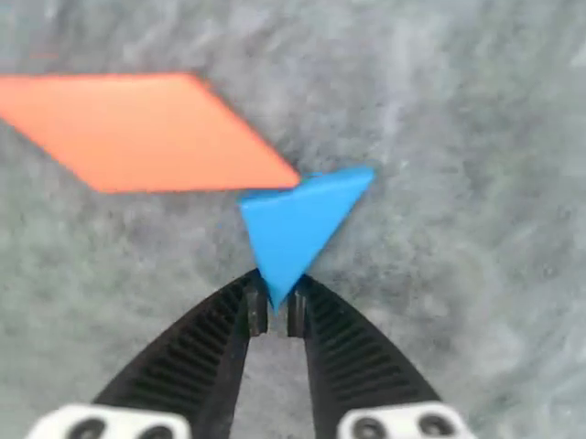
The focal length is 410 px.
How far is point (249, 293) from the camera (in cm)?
11.3
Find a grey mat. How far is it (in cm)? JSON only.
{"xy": [458, 275], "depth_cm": 13.5}
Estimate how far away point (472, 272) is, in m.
0.134
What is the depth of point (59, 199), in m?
0.111
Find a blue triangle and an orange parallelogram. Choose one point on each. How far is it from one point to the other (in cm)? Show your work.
Blue triangle: pixel (301, 220), depth ≈ 10.8 cm
Orange parallelogram: pixel (138, 133), depth ≈ 9.7 cm
Gap in the image plane ≈ 4.3 cm
Depth gap = 10.8 − 9.7 = 1.1 cm
Distance = √(gap in the image plane² + depth gap²) = √(4.3² + 1.1²) = 4.4 cm
